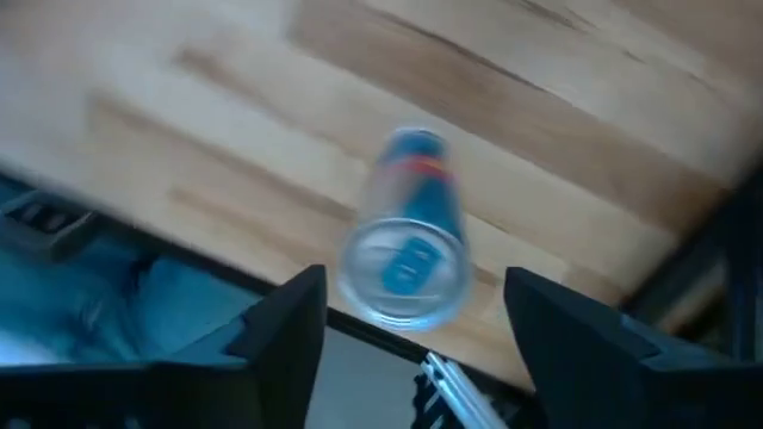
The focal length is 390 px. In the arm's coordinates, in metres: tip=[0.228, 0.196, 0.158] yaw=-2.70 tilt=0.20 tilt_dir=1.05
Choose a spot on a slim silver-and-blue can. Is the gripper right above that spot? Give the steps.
Slim silver-and-blue can: pixel (405, 232)
Where the gripper would land: (434, 210)
Error right in the image ~ -0.011 m
Error up in the image ~ -0.006 m
Image right, in the arm's axes = (cos(yaw), sin(yaw)) = (cos(-2.70), sin(-2.70)) = (-0.904, -0.427)
Image up, in the arm's axes = (-sin(yaw), cos(yaw)) = (0.427, -0.904)
Move = error right * image right + error up * image up = -0.011 * (-0.904, -0.427) + (-0.006) * (0.427, -0.904) = (0.007, 0.010) m
Goal = tip + move = (0.228, 0.196) + (0.007, 0.010) = (0.235, 0.206) m
Distance to move = sqrt(0.007**2 + 0.010**2) = 0.012 m
Lined up (within 0.02 m)? 0.012 < 0.02, so yes
